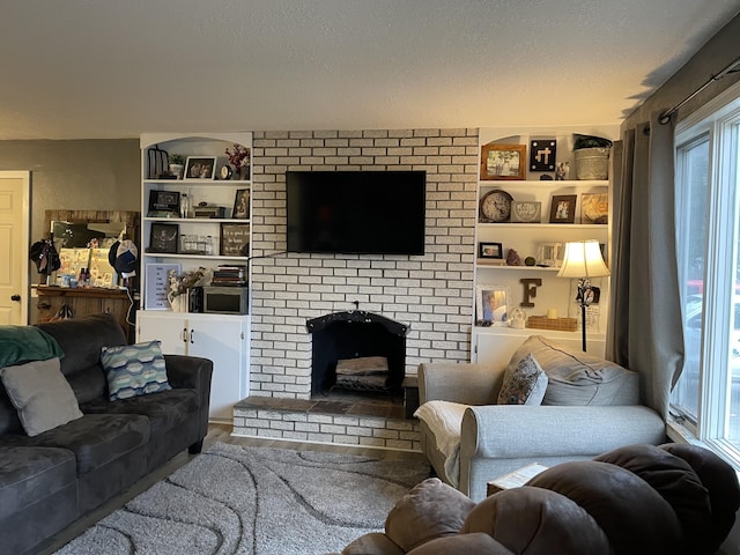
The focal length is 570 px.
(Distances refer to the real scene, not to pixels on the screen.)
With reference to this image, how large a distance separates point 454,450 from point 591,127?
2.55 meters

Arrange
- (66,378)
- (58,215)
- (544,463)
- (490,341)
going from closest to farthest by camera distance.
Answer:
(544,463)
(66,378)
(490,341)
(58,215)

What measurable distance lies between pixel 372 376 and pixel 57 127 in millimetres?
3192

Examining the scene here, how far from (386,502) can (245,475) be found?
2.97 feet

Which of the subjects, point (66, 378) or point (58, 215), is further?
point (58, 215)

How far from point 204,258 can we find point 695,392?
3.66m

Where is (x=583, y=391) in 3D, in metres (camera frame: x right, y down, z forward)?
(1.11, 0.59, 2.95)

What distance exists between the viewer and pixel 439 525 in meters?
1.15

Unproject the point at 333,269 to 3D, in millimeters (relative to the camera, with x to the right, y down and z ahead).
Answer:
(-289, -60, 4480)

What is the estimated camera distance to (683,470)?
122cm

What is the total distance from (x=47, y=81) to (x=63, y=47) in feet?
2.20

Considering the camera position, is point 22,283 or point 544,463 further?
point 22,283

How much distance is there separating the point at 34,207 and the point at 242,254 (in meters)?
2.09

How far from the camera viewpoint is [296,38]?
2443 millimetres

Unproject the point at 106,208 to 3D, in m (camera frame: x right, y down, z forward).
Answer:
(-2.32, -0.61, 4.99)

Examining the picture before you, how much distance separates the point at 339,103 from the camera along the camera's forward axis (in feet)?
11.6

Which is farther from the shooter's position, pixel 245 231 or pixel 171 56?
pixel 245 231

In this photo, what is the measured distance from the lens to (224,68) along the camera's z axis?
287 centimetres

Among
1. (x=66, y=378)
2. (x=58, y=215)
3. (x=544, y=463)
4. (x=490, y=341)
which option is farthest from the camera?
(x=58, y=215)

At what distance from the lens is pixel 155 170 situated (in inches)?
187

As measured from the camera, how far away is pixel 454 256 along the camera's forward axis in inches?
169

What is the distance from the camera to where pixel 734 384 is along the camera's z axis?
244cm

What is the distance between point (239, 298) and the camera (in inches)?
178
